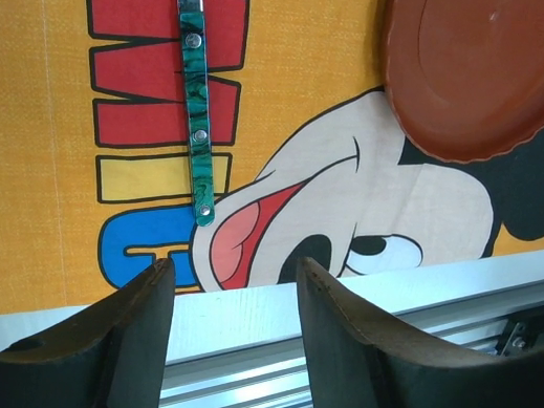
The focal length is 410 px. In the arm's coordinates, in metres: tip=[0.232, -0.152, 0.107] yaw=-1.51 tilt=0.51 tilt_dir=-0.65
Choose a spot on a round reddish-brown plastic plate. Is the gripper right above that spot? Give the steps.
Round reddish-brown plastic plate: at (472, 38)
Going straight down, the gripper lands at: (179, 175)
Offset right in the picture ≈ 0.179 m
Offset up in the picture ≈ 0.065 m
Picture right, in the arm's axes = (cos(yaw), sin(yaw)) = (cos(-1.51), sin(-1.51)) = (0.061, -0.998)
Picture up, in the arm's axes = (-sin(yaw), cos(yaw)) = (0.998, 0.061)
Move = offset right · picture right + offset up · picture up = 0.179 · (0.061, -0.998) + 0.065 · (0.998, 0.061) = (0.076, -0.175) m
Target = tip + move = (0.232, -0.152) + (0.076, -0.175) = (0.308, -0.327) m
Length of the move = √(0.076² + (-0.175)²) = 0.191 m
Lined up (within 0.02 m)? 0.191 ≥ 0.02, so no
